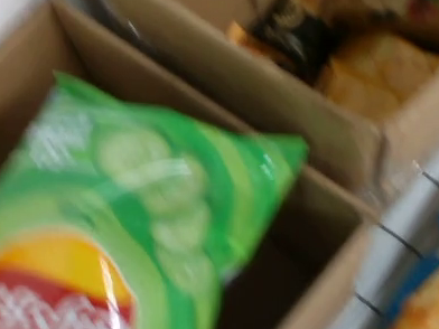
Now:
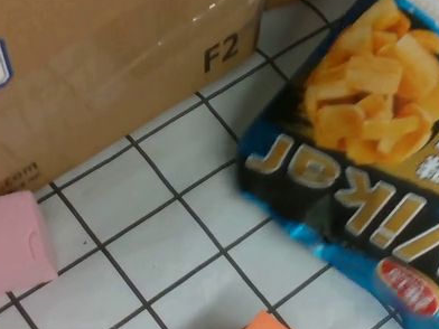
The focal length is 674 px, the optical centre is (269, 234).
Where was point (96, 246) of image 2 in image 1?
out of view
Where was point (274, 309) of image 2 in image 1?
out of view
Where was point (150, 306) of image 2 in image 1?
out of view
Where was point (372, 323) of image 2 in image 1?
out of view
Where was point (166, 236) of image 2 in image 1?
out of view
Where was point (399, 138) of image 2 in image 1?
out of view
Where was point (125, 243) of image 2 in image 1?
out of view
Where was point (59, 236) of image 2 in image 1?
out of view
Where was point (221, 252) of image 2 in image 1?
out of view
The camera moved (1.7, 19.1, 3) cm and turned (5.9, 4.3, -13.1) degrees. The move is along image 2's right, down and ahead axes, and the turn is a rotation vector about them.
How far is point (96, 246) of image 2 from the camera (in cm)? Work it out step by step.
Match in image 1: out of view, so can't triangulate
Depth by eye ~ 34.0 cm
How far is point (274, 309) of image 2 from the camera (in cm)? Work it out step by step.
Match in image 1: out of view, so can't triangulate
Depth by eye ~ 33.4 cm
